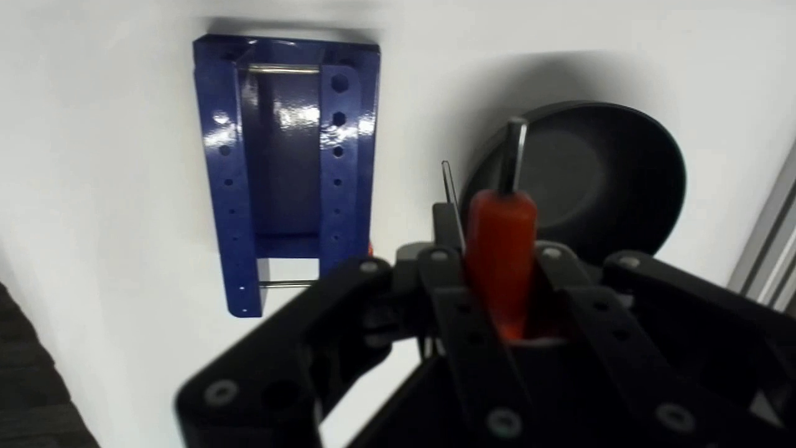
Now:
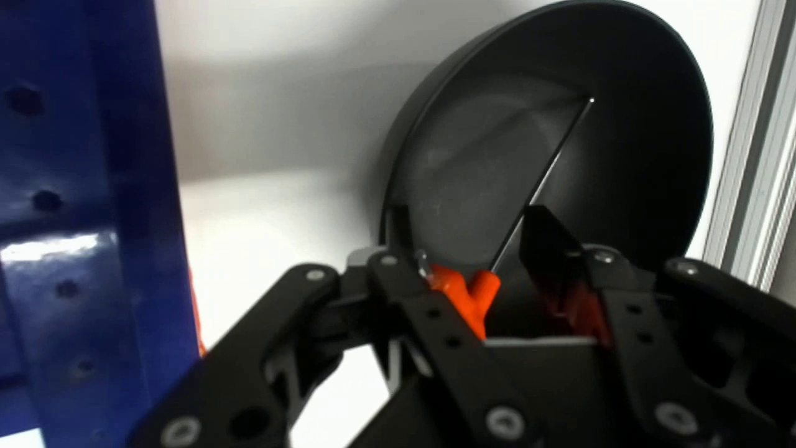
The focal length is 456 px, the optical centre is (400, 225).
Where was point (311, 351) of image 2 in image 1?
on the gripper
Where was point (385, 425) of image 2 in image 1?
on the gripper
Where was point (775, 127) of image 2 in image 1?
out of view
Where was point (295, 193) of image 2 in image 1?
[433, 191]
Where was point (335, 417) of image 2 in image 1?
hidden
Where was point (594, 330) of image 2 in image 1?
on the gripper
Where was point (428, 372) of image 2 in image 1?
on the gripper
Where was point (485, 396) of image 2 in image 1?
on the gripper
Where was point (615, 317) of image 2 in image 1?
on the gripper
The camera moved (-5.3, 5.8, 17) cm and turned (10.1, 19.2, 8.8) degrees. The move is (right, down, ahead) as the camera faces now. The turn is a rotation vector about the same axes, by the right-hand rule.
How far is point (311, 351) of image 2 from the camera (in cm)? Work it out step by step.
In image 1: it moves with the camera, so can't triangulate
Depth ≈ 11.3 cm
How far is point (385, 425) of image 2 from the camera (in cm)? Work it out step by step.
In image 1: it moves with the camera, so can't triangulate
Depth ≈ 7.6 cm
